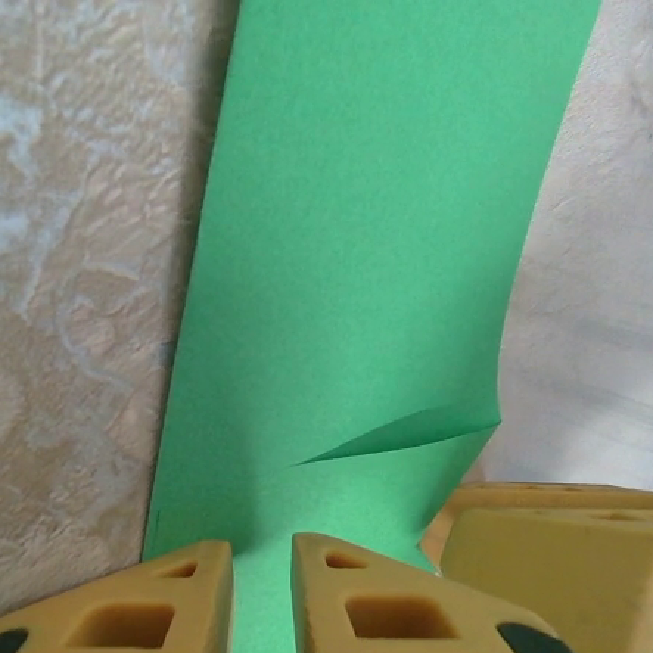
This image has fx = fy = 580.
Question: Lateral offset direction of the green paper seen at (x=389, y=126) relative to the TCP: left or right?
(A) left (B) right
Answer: B

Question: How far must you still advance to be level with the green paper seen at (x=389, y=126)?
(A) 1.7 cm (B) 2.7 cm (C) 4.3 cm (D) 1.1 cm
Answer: B

